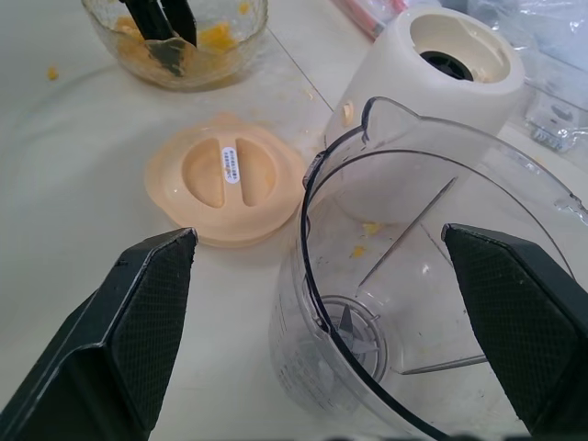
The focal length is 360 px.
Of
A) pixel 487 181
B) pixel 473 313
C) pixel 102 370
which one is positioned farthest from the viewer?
pixel 487 181

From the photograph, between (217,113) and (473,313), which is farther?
(217,113)

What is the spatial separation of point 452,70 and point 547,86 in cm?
29.6

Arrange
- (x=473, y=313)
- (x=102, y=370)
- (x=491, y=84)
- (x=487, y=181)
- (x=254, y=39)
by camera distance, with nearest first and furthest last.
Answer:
1. (x=102, y=370)
2. (x=473, y=313)
3. (x=487, y=181)
4. (x=491, y=84)
5. (x=254, y=39)

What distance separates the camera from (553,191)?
0.486 ft

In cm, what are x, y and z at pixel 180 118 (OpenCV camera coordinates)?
(-10.6, -9.7, 34.6)

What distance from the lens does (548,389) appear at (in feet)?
0.207

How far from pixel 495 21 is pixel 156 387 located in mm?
594

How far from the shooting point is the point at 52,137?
0.308m

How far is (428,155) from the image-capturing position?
6.34 inches

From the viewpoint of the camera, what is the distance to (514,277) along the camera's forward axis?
72 mm

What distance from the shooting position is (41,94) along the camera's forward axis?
329 mm

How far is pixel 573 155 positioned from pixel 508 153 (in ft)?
1.354

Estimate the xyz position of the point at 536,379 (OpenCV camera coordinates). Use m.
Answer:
(0.045, 0.029, 0.066)

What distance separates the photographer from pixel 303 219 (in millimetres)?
112

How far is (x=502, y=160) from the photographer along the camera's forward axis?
0.508 feet

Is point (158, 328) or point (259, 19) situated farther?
point (259, 19)

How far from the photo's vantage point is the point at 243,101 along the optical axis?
14.86 inches

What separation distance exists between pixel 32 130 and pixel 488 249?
0.359 meters

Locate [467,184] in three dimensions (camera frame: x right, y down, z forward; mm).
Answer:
(81, -16, 167)

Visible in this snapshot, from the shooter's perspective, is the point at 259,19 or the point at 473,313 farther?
the point at 259,19

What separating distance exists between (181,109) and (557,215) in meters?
0.314

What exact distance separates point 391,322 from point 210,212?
0.504 ft
